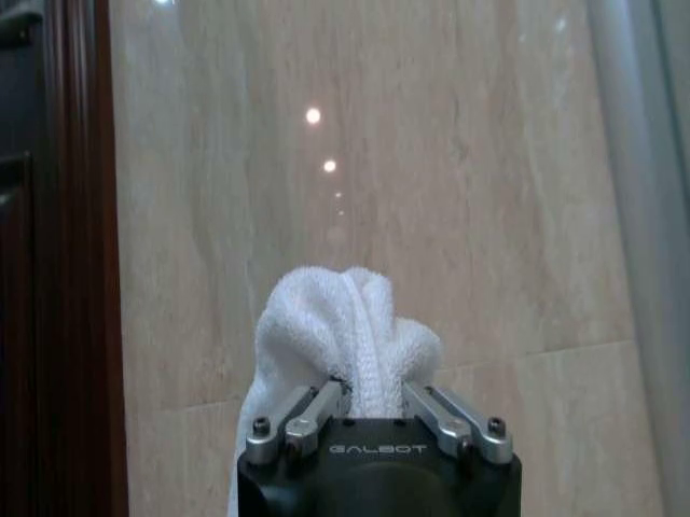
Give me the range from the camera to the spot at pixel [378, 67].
The distance between the lens and the spot at pixel [378, 67] is 40.9 cm.
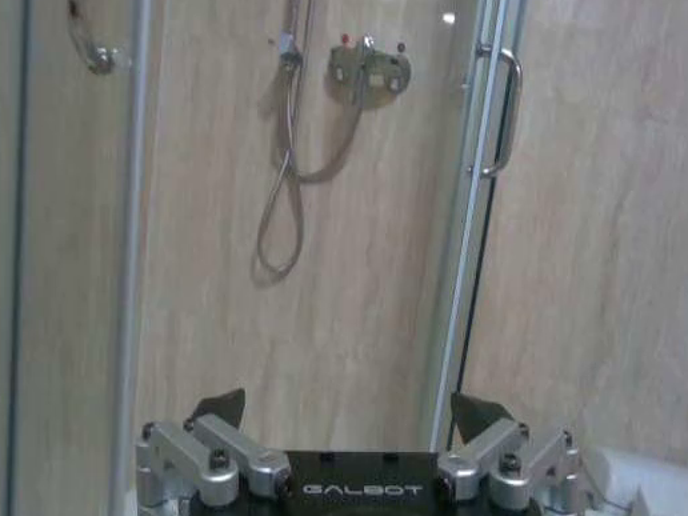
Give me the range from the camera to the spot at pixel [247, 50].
The distance between the lens and the spot at pixel [247, 50] is 117.6 cm.
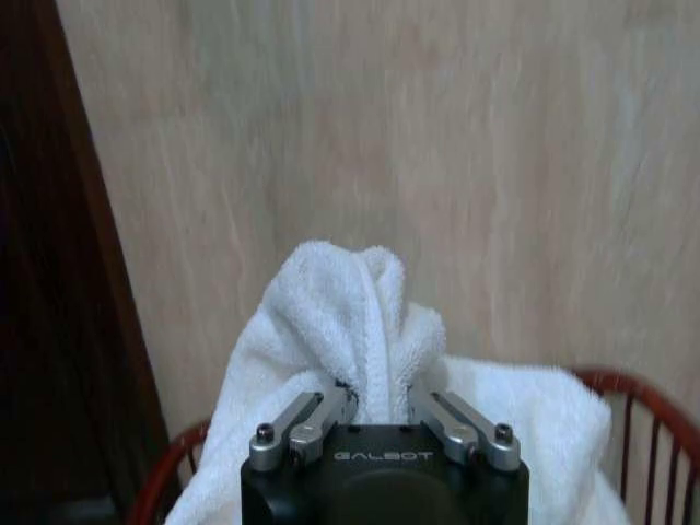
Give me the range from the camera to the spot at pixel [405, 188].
The distance between the lens and the spot at pixel [405, 188] is 30.8 cm.
